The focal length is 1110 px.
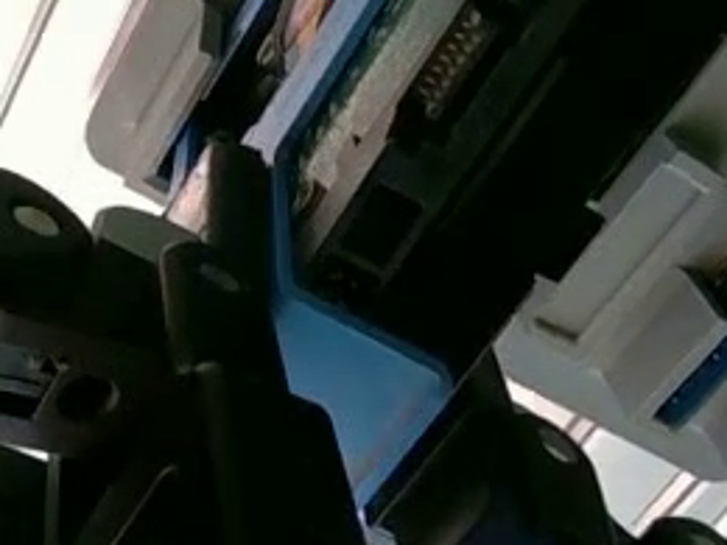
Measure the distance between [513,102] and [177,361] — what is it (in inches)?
1.57

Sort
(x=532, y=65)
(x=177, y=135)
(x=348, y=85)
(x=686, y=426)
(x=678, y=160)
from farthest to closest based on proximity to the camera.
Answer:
1. (x=686, y=426)
2. (x=678, y=160)
3. (x=177, y=135)
4. (x=348, y=85)
5. (x=532, y=65)

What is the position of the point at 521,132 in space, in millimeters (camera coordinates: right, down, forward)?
(15, -13, 108)

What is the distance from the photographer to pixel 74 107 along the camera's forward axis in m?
0.26

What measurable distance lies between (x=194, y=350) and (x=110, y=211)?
3.0 cm

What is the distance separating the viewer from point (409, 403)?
4.59 inches

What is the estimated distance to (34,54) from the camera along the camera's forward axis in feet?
0.83

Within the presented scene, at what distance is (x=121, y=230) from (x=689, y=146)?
18.3 cm

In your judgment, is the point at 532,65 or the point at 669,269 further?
the point at 669,269

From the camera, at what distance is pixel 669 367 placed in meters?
0.28

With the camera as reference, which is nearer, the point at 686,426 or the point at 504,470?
the point at 504,470

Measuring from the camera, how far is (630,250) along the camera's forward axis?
0.28 meters

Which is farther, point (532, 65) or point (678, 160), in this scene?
point (678, 160)

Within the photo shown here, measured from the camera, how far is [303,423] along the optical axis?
92mm

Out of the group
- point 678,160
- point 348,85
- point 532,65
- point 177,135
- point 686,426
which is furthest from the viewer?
point 686,426

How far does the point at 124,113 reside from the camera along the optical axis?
0.831 ft

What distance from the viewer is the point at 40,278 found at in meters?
0.10

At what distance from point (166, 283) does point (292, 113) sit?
1.58 inches

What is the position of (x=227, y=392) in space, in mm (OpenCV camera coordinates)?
(-11, 10, 90)

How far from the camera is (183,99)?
241mm

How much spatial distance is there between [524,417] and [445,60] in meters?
0.04

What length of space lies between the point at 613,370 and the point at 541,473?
192 mm

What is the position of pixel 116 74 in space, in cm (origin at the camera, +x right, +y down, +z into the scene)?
(-5.7, -4.6, 25.2)
